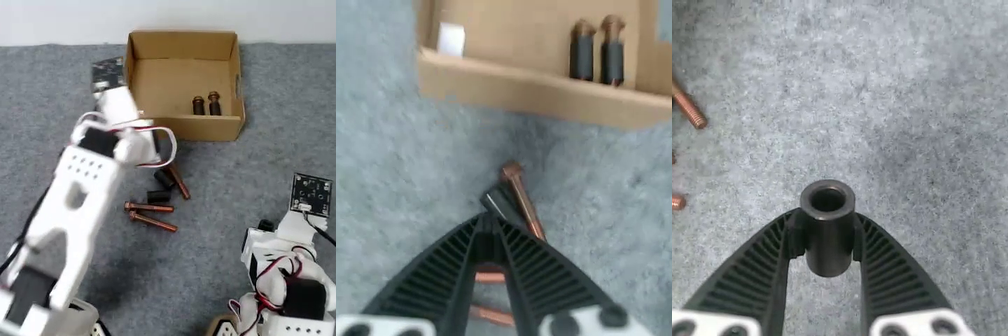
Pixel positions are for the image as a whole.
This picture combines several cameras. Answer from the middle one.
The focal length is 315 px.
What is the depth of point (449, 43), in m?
0.237
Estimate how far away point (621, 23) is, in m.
0.266
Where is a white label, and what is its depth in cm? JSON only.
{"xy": [451, 38], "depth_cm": 23.8}
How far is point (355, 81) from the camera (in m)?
0.219
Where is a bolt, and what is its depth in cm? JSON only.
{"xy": [521, 199], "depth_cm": 23.4}
